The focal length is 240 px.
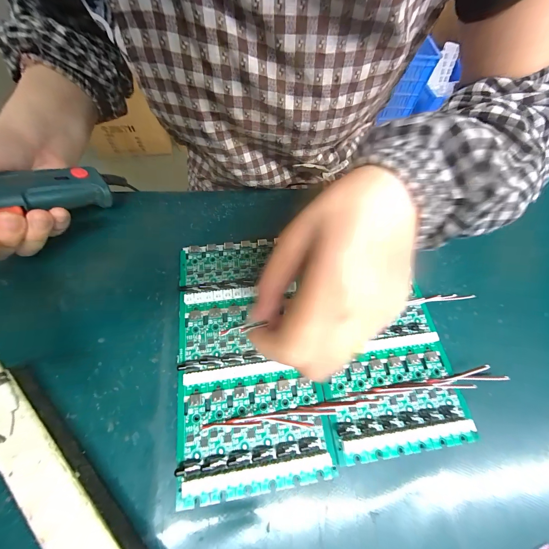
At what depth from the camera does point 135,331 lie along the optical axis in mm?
197

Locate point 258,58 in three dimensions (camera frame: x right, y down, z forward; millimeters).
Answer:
(-11, -150, 166)

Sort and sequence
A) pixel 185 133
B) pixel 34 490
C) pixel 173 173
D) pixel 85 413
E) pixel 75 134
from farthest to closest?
pixel 173 173, pixel 75 134, pixel 185 133, pixel 85 413, pixel 34 490

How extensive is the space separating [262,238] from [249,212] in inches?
1.39

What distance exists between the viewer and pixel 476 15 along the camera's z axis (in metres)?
0.173

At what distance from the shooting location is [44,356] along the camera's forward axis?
0.599ft

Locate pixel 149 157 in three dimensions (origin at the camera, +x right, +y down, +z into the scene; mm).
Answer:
(-645, -606, 1235)

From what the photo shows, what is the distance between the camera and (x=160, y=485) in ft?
0.510

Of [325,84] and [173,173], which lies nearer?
[325,84]

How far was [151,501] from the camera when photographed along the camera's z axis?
0.151 metres

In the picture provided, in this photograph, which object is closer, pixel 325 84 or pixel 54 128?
pixel 325 84

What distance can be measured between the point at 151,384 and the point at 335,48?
0.270m

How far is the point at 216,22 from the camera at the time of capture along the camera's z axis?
0.150m

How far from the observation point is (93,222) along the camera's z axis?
0.769 feet

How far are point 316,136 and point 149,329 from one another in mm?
218

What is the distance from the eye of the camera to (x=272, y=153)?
0.795 ft

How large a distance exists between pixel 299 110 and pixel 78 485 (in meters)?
0.290

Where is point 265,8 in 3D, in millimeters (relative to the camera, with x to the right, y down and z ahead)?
(-5, -161, 144)

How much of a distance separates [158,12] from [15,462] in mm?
288

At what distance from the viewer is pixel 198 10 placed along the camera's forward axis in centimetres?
14.6

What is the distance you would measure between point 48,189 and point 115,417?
187mm

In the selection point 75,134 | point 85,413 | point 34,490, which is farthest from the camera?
point 75,134

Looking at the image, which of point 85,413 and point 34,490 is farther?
point 85,413
